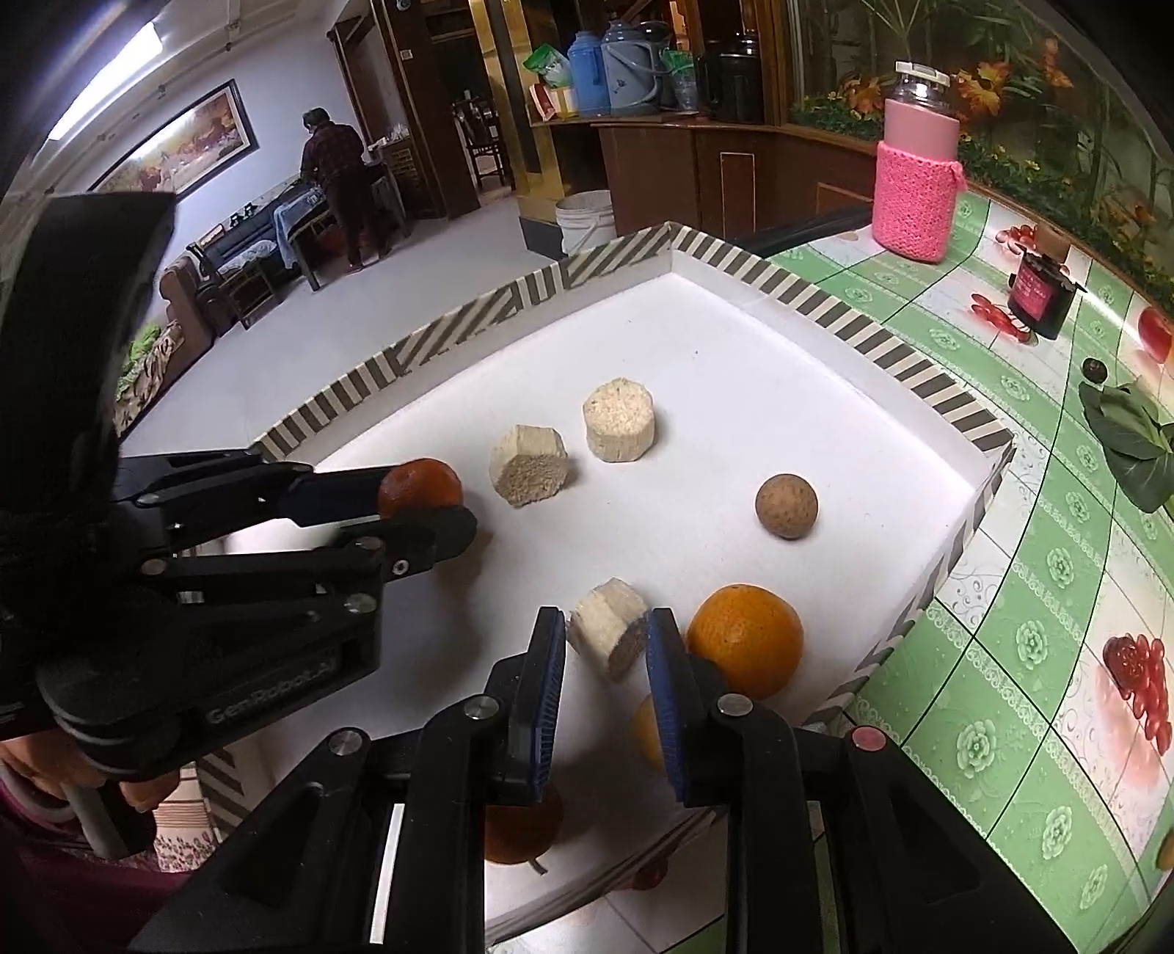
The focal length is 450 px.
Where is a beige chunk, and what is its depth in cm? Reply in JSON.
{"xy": [610, 635], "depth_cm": 12.0}
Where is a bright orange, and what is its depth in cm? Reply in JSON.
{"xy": [745, 639], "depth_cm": 11.0}
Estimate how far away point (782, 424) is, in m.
0.183
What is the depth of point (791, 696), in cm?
12.3
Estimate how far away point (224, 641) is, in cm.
6.2
